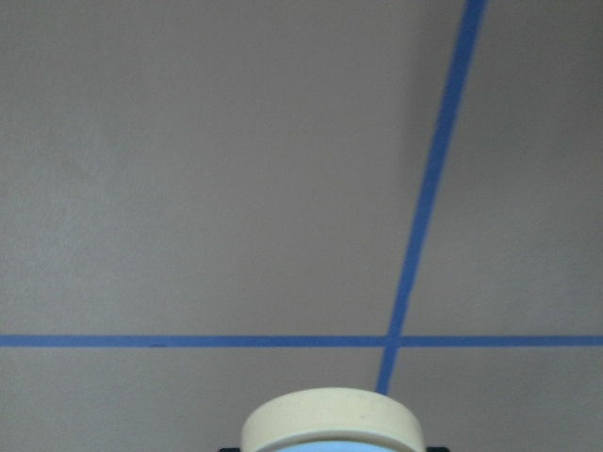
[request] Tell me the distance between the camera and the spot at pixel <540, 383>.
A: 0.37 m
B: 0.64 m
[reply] A: 0.37 m
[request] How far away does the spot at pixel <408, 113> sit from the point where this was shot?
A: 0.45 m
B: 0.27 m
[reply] B: 0.27 m
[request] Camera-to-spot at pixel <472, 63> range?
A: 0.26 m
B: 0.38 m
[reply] A: 0.26 m
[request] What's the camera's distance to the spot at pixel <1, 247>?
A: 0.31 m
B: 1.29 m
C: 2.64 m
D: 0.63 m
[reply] A: 0.31 m
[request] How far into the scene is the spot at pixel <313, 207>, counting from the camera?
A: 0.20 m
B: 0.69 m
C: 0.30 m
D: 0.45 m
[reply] C: 0.30 m
